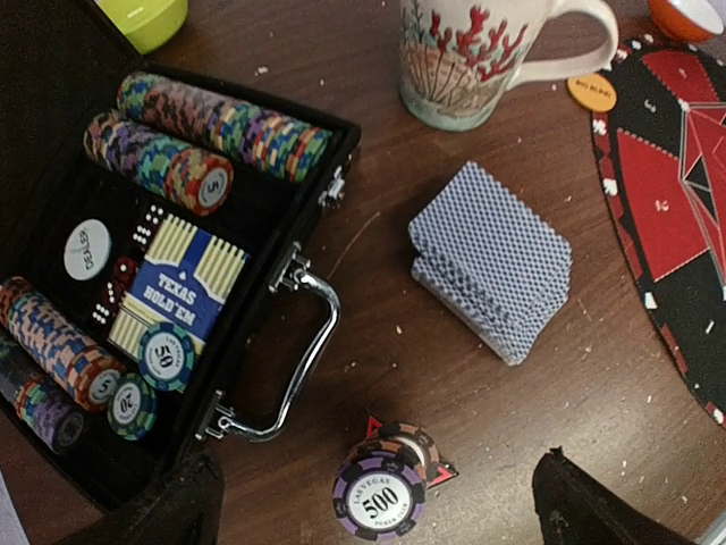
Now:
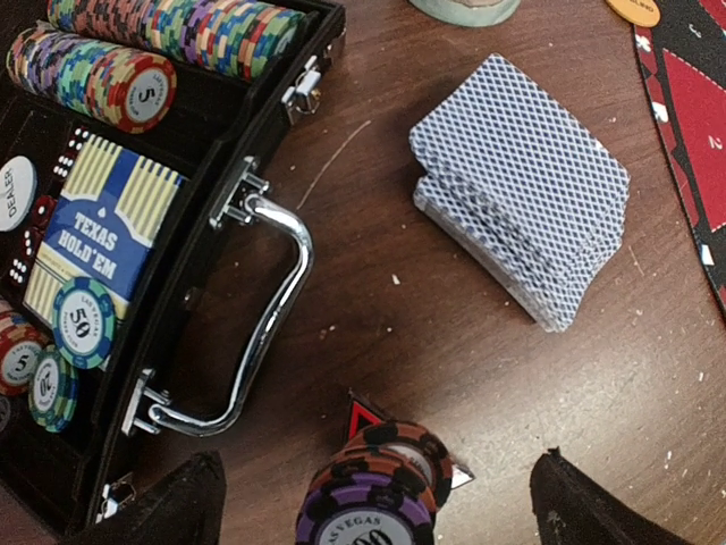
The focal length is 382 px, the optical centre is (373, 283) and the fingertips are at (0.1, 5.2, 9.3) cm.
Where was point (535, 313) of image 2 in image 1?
[499, 352]
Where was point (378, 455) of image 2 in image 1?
[387, 441]
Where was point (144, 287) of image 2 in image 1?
[222, 333]
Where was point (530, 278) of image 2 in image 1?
[493, 327]
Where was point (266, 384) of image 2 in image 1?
[304, 404]
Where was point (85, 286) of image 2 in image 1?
[169, 330]
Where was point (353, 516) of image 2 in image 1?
[372, 477]
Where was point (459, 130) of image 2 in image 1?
[444, 222]
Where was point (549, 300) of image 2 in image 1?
[507, 342]
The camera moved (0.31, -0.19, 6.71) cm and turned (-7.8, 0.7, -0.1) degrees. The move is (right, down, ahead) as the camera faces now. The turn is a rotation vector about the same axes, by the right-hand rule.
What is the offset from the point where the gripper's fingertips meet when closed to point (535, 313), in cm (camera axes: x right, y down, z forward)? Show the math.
Same point in image 1: (499, 352)
Lens distortion: small
Without the rotation = (499, 352) rotated by (7.8, -0.7, 0.1) degrees = (492, 299)
Parallax in x = 492 − 535 = -43 px
Pixels from centre = 492 − 373 = 119 px
Depth = (focal length × move right − pixels from centre × move ahead) ÷ parallax = (382 × 0.31 − 119 × 6.71) ÷ (-43) = (118.42 − 798.49) ÷ (-43) = -680.07 ÷ (-43) = 15.8 cm
Right of the camera ≈ 7.2 cm
Down from the camera ≈ 1.3 cm
From the fingertips = (right, down, depth) − fingertips = (7.2, 1.3, 15.8) − (0.1, 5.2, 9.3) = (7.1, -3.9, 6.5) cm
Is that point where the fingertips would close? no
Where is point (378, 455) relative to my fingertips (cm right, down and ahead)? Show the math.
Same point in image 1: (387, 441)
Lens distortion: small
Without the rotation = (387, 441) rotated by (7.8, -0.7, 0.1) degrees = (382, 383)
Parallax in y = 383 − 455 = -72 px
Pixels from centre = 383 − 283 = 100 px
Depth = (focal length × move down − pixels from centre × move ahead) ÷ parallax = (382 × (-0.19) − 100 × 6.71) ÷ (-72) = (-72.58 − 671) ÷ (-72) = -743.58 ÷ (-72) = 10.3 cm
Right of the camera ≈ 0.1 cm
Down from the camera ≈ 5.0 cm
From the fingertips = (right, down, depth) − fingertips = (0.1, 5.0, 10.3) − (0.1, 5.2, 9.3) = (0.0, -0.2, 1.0) cm
Is that point where the fingertips would close? maybe
